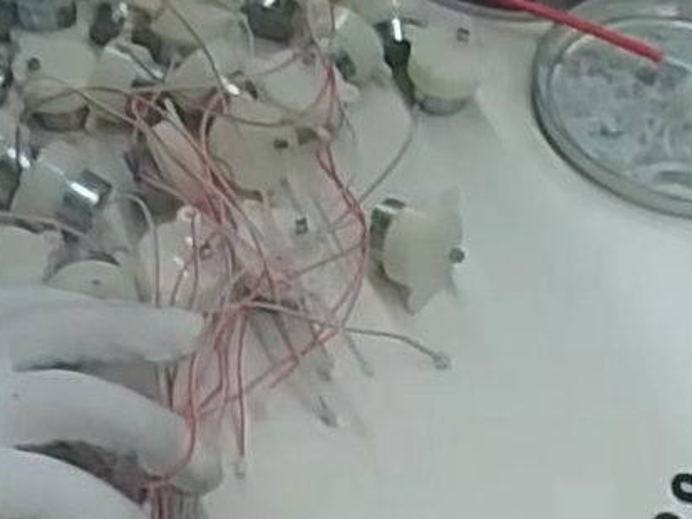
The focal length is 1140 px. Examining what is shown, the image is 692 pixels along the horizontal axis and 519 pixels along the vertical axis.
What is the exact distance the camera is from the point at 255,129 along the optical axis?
424mm

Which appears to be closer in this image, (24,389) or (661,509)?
(24,389)

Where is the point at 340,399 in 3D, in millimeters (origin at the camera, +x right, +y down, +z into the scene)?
(-2, 47, 385)

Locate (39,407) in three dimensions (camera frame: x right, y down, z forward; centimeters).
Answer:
(-8.6, 4.1, 32.1)

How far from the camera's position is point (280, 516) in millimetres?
360

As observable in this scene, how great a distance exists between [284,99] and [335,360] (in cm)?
10.8

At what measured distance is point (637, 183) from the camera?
0.46 metres

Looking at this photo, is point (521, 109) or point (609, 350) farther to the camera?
point (521, 109)

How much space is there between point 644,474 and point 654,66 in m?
0.21

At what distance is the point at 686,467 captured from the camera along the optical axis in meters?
0.38

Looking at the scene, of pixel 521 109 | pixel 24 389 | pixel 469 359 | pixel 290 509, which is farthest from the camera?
pixel 521 109

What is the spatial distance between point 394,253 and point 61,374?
13.2 cm

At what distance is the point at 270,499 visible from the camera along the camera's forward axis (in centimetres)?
36.4

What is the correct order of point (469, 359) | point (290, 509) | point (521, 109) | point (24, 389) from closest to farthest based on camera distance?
1. point (24, 389)
2. point (290, 509)
3. point (469, 359)
4. point (521, 109)

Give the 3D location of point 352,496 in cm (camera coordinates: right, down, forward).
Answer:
(0.2, 7.6, 36.6)

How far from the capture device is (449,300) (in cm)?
41.9

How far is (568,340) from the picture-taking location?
40.9 cm

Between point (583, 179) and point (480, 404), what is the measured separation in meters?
0.12

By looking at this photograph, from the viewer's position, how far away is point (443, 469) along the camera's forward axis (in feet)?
1.23

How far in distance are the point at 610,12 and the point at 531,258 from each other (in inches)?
6.03

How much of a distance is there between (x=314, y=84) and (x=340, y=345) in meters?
0.12

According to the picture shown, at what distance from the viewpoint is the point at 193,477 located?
0.33 metres
